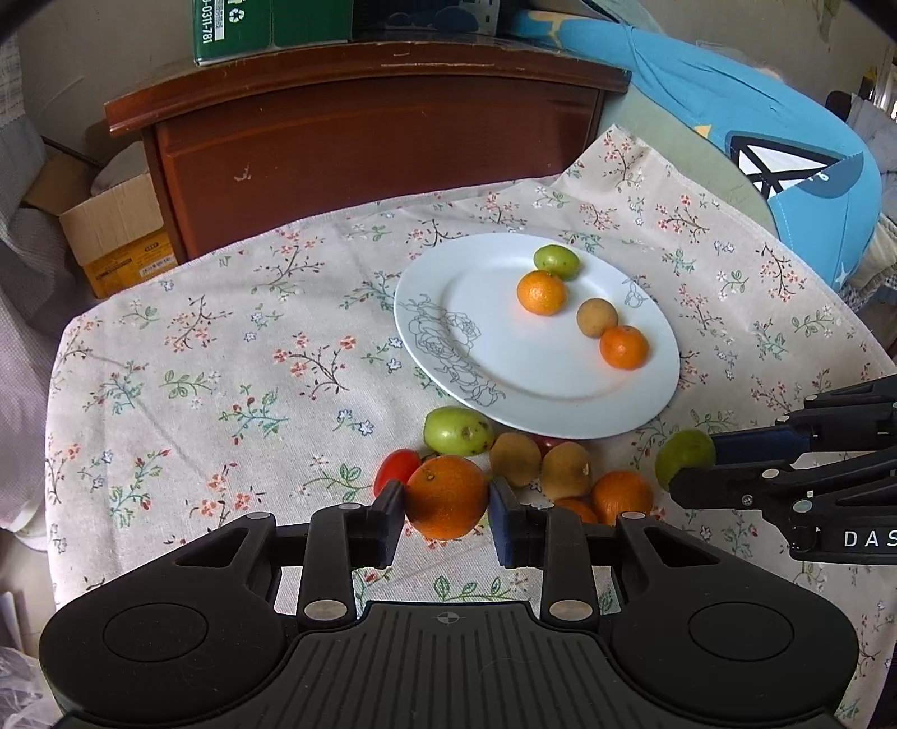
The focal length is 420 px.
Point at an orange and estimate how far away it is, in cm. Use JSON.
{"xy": [447, 497], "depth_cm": 14.1}
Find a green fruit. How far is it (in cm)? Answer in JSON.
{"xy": [457, 431], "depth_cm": 20.9}
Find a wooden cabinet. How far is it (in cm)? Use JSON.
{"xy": [365, 150], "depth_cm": 31.3}
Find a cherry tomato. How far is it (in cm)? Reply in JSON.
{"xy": [394, 467], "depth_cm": 20.1}
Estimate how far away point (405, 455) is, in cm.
20.6
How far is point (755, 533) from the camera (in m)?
0.20
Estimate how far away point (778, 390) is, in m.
0.28
